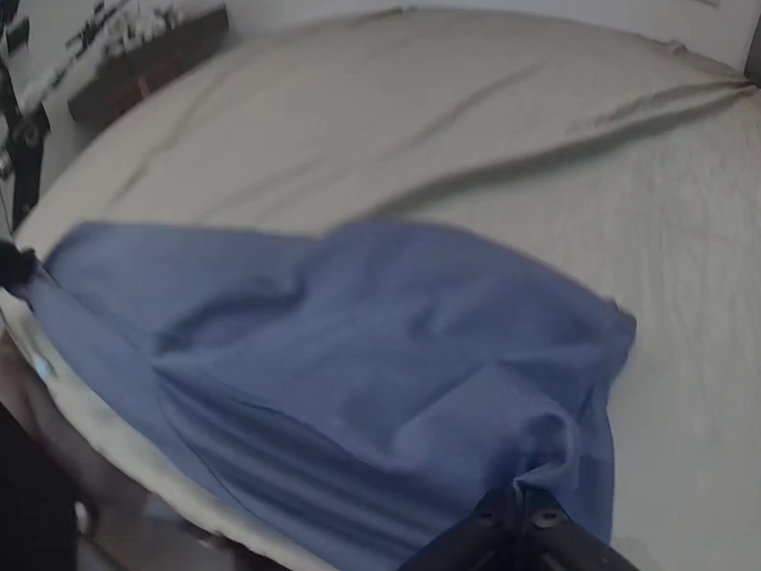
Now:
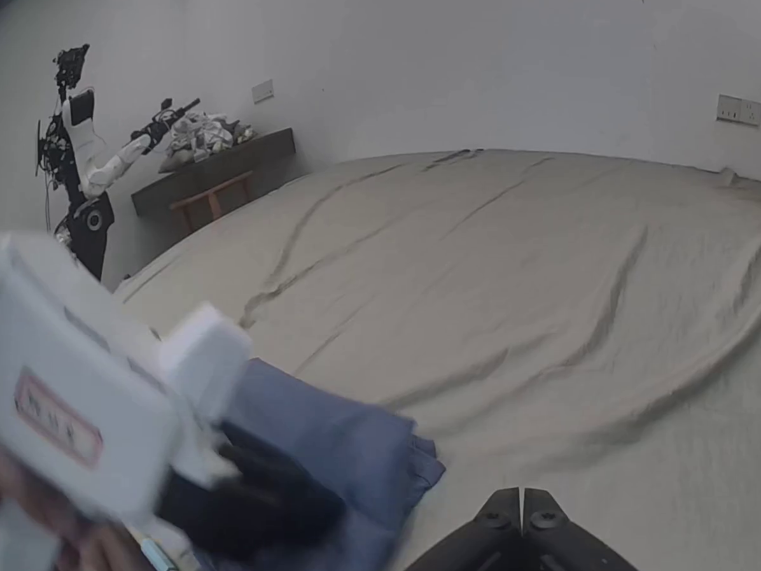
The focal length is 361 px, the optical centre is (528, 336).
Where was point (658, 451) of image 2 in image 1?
[442, 219]
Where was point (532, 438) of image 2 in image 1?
[322, 209]
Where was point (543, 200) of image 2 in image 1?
[449, 42]
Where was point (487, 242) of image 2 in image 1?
[371, 73]
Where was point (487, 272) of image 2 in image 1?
[356, 94]
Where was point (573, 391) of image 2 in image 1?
[381, 172]
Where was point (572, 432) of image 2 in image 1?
[362, 202]
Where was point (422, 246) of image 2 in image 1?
[309, 82]
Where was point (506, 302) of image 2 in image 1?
[359, 113]
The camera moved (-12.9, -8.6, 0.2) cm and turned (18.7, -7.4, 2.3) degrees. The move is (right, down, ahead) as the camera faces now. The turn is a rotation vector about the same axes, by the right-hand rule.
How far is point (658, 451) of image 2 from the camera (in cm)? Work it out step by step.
In image 1: (442, 219)
Lens distortion: too large to triangulate
Depth by eye ≈ 25.7 cm
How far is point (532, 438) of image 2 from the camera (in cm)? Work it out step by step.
In image 1: (322, 209)
Lens distortion: too large to triangulate
Depth by eye ≈ 27.0 cm
